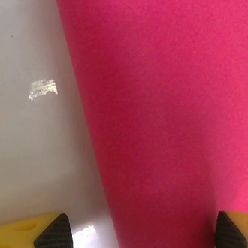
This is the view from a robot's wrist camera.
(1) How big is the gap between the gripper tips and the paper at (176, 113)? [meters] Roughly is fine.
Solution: Approx. 0.04 m.
